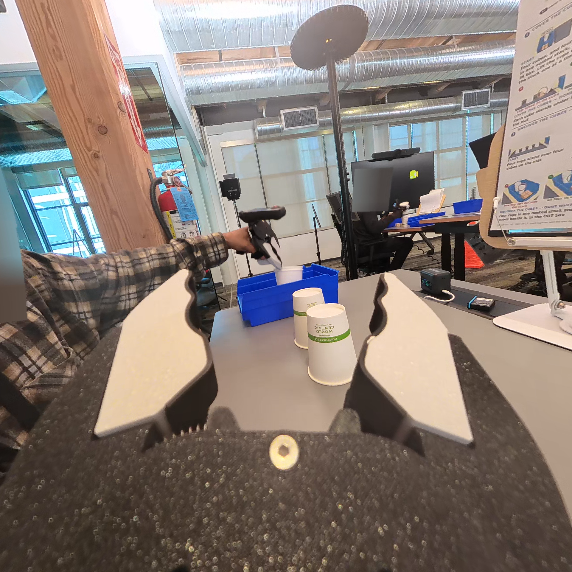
Of the spot at (187, 71) and the spot at (353, 115), the more distant from the viewpoint is the spot at (353, 115).
The Euclidean distance from the spot at (381, 390) to the spot at (315, 118) measures five hundred twenty-four centimetres.
The spot at (44, 89) sits two hundred seven centimetres from the camera.
